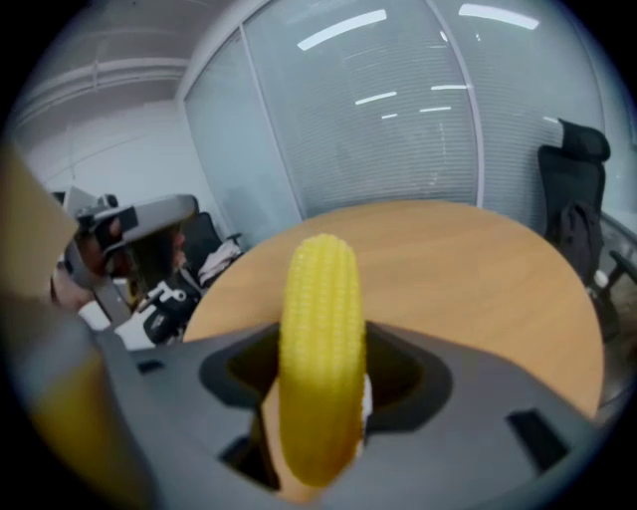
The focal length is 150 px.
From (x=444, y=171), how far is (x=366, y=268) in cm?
68.0

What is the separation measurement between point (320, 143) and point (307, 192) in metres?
0.319

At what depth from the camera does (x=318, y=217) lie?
0.778m

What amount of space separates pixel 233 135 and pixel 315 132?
2.506ft

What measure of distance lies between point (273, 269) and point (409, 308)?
1.108 ft

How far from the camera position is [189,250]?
4.172 feet

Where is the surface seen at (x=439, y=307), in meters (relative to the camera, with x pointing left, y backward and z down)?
(-0.171, -0.176, 0.081)

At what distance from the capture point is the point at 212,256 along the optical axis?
4.529ft

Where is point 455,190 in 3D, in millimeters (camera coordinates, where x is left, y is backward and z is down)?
(-654, -555, -295)

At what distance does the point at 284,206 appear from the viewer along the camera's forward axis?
1.121m

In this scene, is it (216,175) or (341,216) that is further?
(216,175)

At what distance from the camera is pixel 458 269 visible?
22.0cm

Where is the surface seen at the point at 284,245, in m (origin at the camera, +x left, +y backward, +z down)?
(0.138, -0.550, -0.021)

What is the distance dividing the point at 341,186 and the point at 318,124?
380 mm

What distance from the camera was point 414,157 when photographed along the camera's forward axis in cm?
57.8

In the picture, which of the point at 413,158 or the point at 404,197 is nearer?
the point at 413,158

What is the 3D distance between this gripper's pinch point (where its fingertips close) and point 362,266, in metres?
0.229

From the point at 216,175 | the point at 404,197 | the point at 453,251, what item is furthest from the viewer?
the point at 216,175

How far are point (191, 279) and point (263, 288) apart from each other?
1308 millimetres

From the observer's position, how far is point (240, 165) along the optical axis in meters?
1.078

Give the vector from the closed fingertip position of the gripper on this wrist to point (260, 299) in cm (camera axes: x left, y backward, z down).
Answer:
(12.3, -19.3, 5.0)

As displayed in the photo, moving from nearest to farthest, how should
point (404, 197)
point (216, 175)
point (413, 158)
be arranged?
point (413, 158) → point (404, 197) → point (216, 175)

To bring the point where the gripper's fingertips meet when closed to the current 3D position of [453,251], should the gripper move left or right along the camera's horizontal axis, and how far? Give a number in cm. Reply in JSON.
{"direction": "right", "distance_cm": 29.5}

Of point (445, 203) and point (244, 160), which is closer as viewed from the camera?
point (445, 203)

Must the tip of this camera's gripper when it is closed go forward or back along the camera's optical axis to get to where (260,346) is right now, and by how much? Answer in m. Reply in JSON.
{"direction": "back", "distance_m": 0.047}

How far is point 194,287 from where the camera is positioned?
3.640 feet

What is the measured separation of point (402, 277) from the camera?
25.3 centimetres
